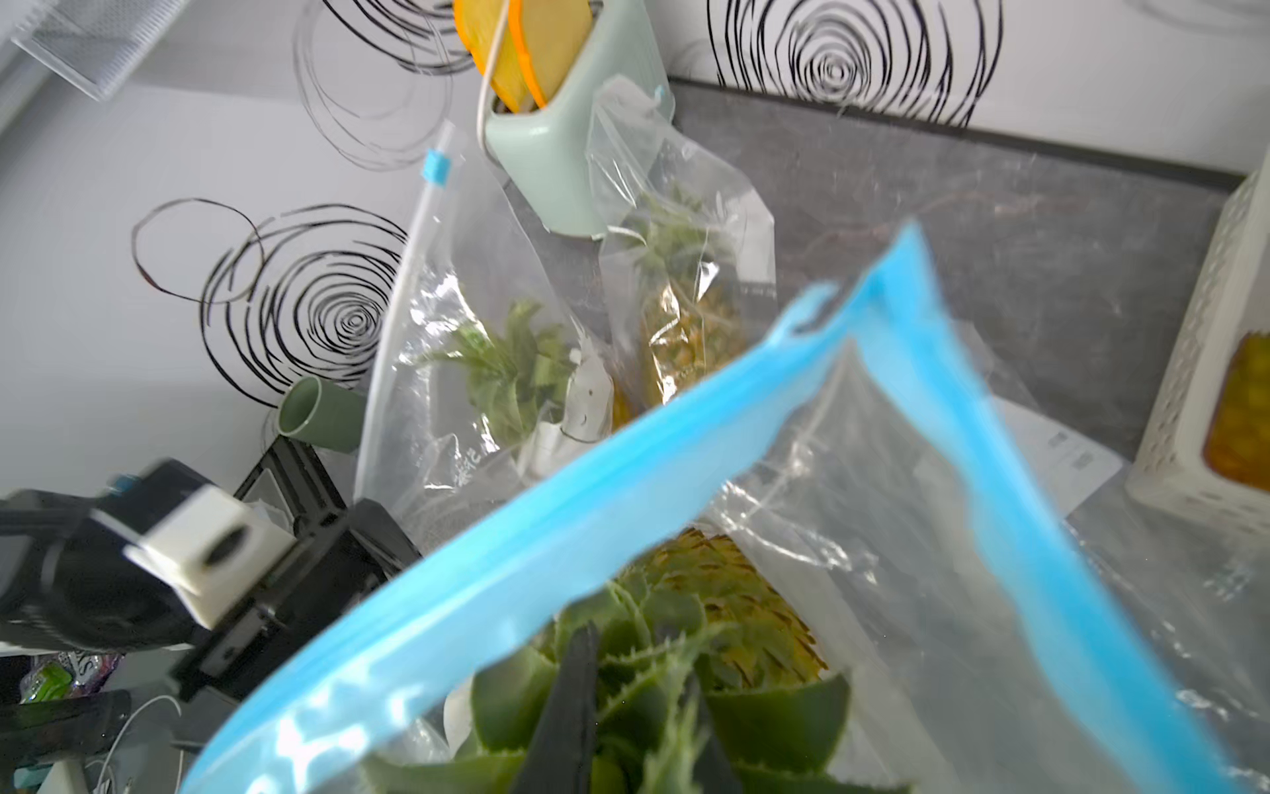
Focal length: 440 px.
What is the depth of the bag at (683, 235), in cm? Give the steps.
Actual size ~ 14.3 cm
Edge pixels: (602, 245), (772, 226)
Size in pixels = sqrt((772 - 602)**2 + (245 - 226)**2) = 171 px
Distance = focal length * actual size / size in pixels = 440 * 14.3 / 171 = 36.8 cm
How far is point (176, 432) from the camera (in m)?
0.60
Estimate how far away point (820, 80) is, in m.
0.52
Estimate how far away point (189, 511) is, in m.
0.19
